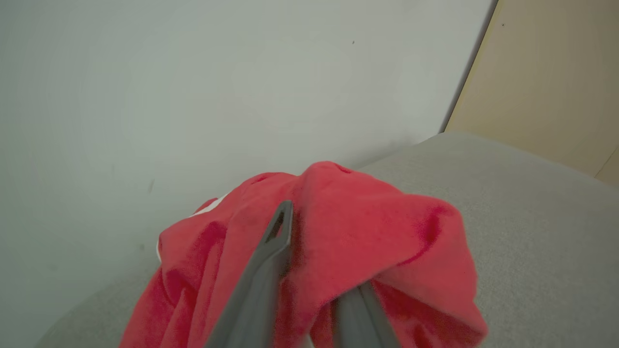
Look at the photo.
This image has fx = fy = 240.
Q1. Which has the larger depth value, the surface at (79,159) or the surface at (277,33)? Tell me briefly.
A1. The surface at (277,33) is further.

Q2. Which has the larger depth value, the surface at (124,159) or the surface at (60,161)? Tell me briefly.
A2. The surface at (124,159) is further.

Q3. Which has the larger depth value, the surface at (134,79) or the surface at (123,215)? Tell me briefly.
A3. The surface at (123,215) is further.

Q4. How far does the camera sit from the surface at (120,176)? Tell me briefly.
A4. About 275 mm.

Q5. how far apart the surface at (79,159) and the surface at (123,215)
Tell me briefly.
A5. approx 90 mm

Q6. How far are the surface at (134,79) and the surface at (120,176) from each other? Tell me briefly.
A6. They're about 115 mm apart.

